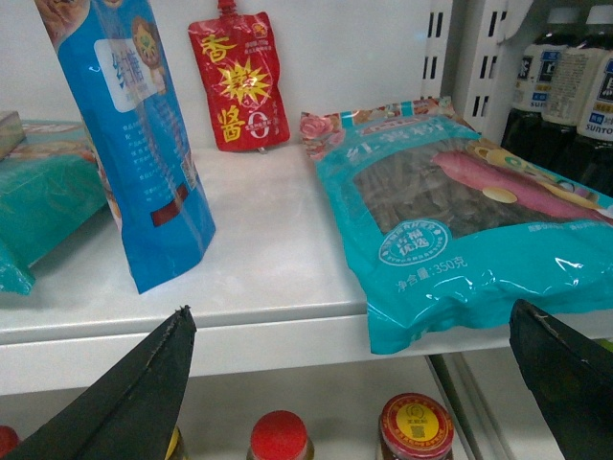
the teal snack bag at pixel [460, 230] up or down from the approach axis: Down
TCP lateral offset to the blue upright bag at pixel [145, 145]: Left: 10 cm
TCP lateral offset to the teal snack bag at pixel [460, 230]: Right: 8 cm
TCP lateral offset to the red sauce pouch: Left: 9 cm
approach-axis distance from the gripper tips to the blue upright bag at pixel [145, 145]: 14 cm
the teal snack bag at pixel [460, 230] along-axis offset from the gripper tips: 12 cm
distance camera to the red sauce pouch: 46 cm
